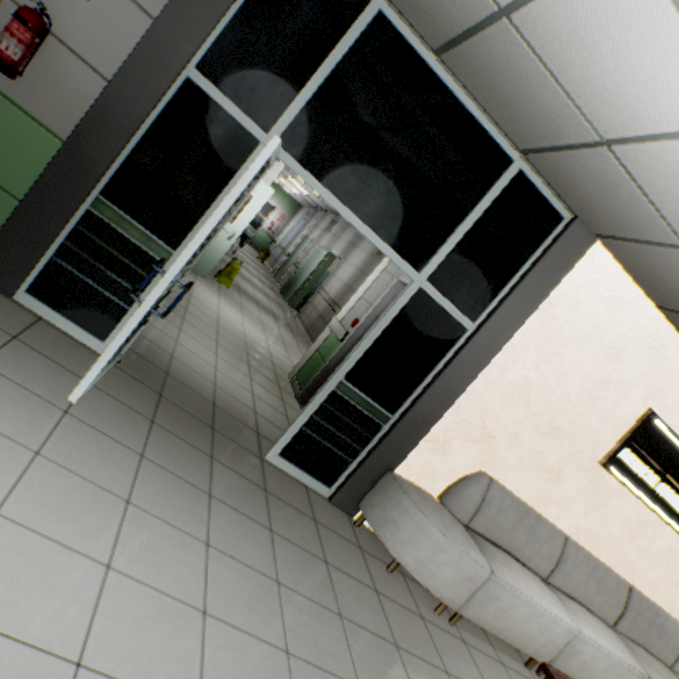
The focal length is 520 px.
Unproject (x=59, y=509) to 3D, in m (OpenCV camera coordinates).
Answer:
(-1.25, 0.77, 2.35)

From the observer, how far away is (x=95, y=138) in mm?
3595

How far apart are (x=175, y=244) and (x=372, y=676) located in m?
3.14

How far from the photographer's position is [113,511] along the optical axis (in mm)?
2595

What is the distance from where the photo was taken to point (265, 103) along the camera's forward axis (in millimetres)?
3803

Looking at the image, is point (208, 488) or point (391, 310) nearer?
point (208, 488)

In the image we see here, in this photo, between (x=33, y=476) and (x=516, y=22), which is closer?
(x=33, y=476)

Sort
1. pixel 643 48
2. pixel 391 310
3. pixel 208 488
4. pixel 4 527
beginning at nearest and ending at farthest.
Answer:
1. pixel 4 527
2. pixel 643 48
3. pixel 208 488
4. pixel 391 310

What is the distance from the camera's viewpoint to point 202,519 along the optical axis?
3.07m

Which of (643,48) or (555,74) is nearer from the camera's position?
(643,48)

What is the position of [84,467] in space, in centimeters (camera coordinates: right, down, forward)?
(-132, 67, 273)

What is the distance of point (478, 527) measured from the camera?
4.77 metres

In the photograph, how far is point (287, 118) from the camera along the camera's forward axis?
3.83 m

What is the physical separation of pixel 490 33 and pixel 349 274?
9999 millimetres

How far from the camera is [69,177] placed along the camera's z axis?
363 centimetres

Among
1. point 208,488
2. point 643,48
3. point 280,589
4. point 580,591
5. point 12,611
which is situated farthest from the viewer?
point 580,591

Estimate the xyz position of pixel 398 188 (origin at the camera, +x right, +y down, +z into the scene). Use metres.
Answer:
(0.47, -1.18, 4.16)

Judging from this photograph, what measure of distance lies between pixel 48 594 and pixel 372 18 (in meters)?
3.93

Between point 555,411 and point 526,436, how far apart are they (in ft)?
1.20

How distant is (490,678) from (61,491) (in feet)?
11.3

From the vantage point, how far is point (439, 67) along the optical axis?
395 centimetres

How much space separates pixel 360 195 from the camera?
411 cm

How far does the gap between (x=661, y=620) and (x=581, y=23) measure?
20.6 feet
